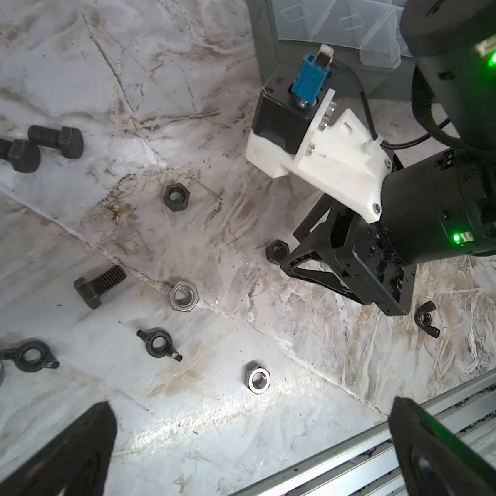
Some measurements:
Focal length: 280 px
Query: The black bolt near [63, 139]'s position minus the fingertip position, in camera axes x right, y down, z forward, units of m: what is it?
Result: -0.145, -0.137, 0.120
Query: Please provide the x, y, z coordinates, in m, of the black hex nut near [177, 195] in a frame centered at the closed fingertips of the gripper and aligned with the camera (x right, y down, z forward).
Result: -0.070, -0.105, 0.162
